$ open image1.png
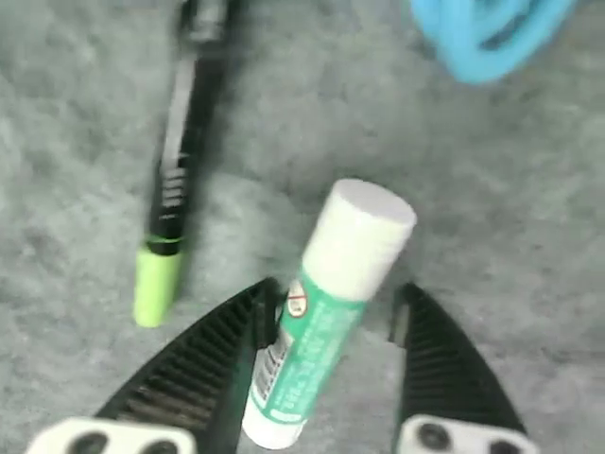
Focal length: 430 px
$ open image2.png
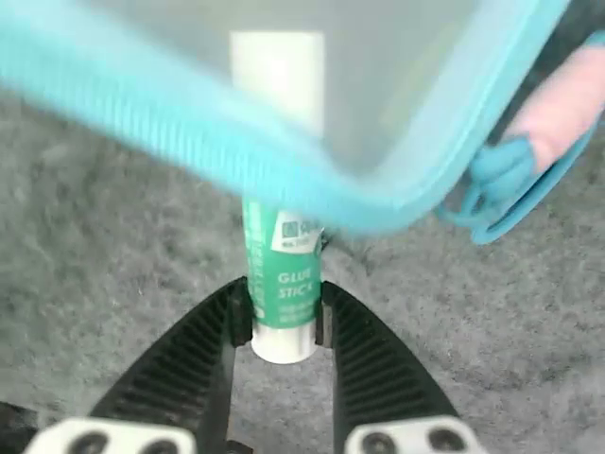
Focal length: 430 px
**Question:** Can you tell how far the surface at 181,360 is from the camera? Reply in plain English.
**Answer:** Around 9.6 cm.

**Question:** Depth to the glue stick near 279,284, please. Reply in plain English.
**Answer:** About 11.8 cm.

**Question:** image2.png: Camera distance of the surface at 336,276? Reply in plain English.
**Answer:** Its depth is about 19.2 cm.

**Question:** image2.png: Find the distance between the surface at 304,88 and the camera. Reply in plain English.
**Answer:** Close to 14.7 cm.

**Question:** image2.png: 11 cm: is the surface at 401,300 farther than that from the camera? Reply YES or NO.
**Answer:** YES

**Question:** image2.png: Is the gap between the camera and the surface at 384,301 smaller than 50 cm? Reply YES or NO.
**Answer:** YES

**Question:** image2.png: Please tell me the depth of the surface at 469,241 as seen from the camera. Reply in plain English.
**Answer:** Its depth is about 18.1 cm.

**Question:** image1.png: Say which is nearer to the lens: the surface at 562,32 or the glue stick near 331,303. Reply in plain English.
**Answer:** The surface at 562,32 is the nearer one.

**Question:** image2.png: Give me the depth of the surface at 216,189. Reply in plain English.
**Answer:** I'd estimate 17.4 cm.

